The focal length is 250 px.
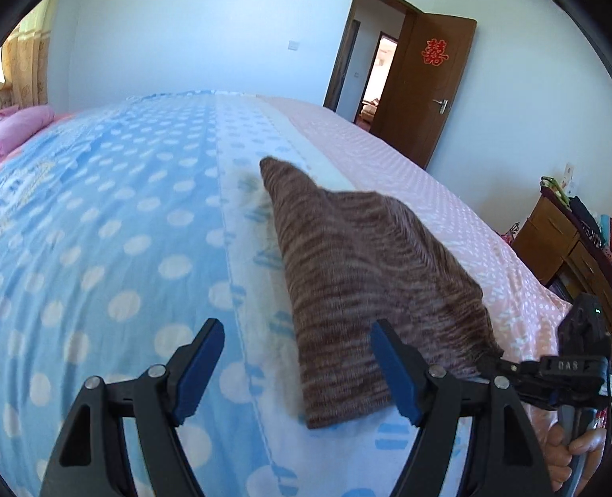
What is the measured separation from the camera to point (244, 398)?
0.410 feet

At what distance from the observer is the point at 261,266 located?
21.1cm

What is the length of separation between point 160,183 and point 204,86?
6.277 ft

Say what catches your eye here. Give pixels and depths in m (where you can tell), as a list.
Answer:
- cluttered wooden dresser [562,242]
- blue dotted sheet [104,226]: 0.201 m
- pink pillow [17,123]
- brown striped knit garment [355,274]: 0.171 m
- open wooden door [434,87]: 1.689 m

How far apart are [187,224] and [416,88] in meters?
2.620

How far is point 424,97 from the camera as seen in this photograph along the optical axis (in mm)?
1835

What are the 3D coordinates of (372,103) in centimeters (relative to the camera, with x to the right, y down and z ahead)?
(118.9, -257.1, 362.9)

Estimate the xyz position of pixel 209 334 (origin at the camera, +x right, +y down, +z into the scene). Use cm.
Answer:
(-4.0, 3.6, 9.2)

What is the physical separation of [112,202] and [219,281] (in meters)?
0.201

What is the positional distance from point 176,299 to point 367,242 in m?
0.179

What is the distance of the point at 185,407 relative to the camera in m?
0.059

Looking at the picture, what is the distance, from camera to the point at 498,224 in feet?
4.862

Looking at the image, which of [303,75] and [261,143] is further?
[303,75]

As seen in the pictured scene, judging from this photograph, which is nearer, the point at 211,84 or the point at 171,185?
the point at 171,185

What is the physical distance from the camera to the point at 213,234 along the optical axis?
0.227 m

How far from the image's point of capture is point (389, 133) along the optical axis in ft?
7.789

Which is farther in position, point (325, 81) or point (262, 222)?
point (325, 81)

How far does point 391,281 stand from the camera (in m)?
0.201
